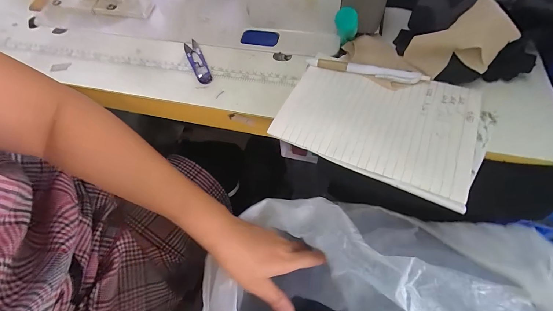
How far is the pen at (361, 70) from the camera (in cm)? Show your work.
Opposite edges: (307, 60), (429, 80)
True size across the line of sight ≈ 14.7 cm
Apparent size = √((429 − 307)² + (80 − 60)²) = 124 px
Focal length ≈ 270 px
Depth = focal length × true size / apparent size = 270 × 14.7 / 124 = 32.0 cm
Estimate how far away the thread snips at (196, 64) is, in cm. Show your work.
Opposite edges: (191, 39), (210, 82)
True size across the line of sight ≈ 6.3 cm
Apparent size = √((210 − 191)² + (82 − 39)²) = 47 px
Depth = focal length × true size / apparent size = 270 × 6.3 / 47 = 36.2 cm
